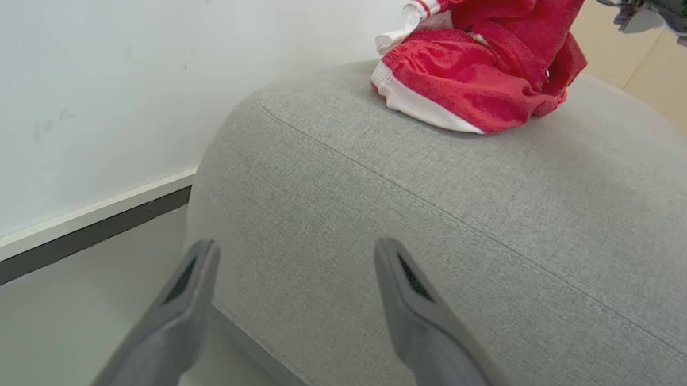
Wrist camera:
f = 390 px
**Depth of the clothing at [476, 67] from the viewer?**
14.9 in.

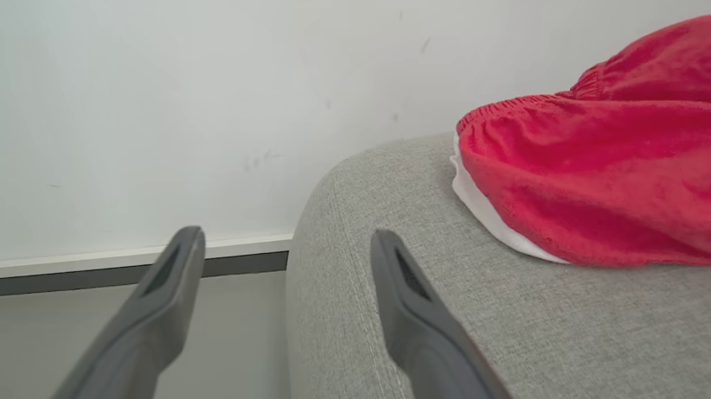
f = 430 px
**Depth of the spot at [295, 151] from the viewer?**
23.3 in.

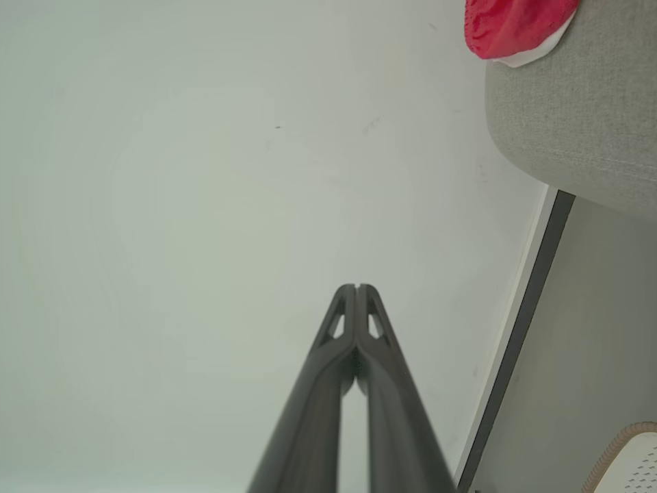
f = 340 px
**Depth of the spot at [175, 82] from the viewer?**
23.6 in.

